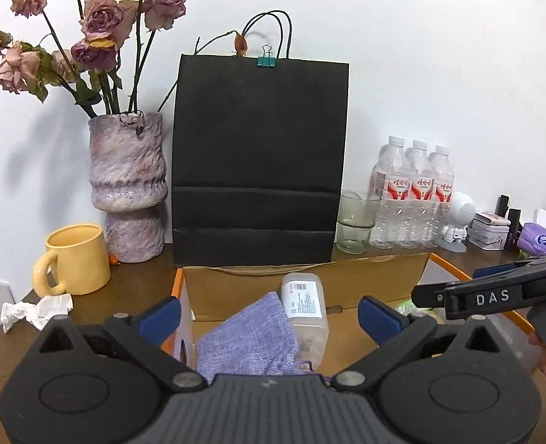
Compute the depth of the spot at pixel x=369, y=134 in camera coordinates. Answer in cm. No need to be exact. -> Its depth is about 51 centimetres.
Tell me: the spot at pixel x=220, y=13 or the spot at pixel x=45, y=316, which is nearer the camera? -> The spot at pixel x=45, y=316 is closer to the camera.
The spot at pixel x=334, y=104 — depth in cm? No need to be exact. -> Maybe 37 centimetres.
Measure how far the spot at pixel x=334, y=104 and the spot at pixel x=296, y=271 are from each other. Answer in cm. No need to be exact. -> They're about 24 centimetres apart.
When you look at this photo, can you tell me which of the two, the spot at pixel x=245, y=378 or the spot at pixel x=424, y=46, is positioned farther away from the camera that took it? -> The spot at pixel x=424, y=46 sits farther back.
